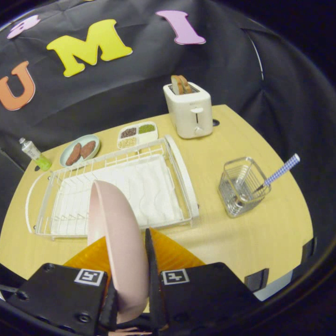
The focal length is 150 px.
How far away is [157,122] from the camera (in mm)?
653

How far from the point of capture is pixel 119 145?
56.6 cm

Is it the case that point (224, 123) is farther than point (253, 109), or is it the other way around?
point (253, 109)

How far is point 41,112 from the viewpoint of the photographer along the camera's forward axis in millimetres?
528

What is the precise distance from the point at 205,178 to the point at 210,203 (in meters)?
0.086

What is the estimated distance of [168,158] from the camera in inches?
17.51

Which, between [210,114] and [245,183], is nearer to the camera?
[245,183]

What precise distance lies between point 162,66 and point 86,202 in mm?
724

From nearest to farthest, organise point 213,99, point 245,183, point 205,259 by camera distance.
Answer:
point 205,259 → point 245,183 → point 213,99

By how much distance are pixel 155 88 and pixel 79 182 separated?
595mm

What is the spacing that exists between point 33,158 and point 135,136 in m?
0.471

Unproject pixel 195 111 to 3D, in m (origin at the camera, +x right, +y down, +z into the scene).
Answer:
(0.089, -0.192, 0.418)

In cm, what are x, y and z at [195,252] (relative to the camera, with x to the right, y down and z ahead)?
(6.4, 18.8, 25.1)

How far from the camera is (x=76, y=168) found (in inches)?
18.98

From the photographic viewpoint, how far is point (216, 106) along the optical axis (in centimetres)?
67.6

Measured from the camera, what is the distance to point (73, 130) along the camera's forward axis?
2.245 feet

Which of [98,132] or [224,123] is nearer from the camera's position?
[224,123]

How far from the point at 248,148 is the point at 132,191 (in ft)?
1.278

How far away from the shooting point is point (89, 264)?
6.8 cm

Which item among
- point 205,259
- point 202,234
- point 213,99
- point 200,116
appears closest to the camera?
point 205,259

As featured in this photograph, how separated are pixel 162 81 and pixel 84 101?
0.397 metres

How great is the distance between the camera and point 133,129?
0.635m

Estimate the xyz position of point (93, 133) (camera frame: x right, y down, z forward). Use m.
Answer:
(-0.403, -0.226, 0.735)
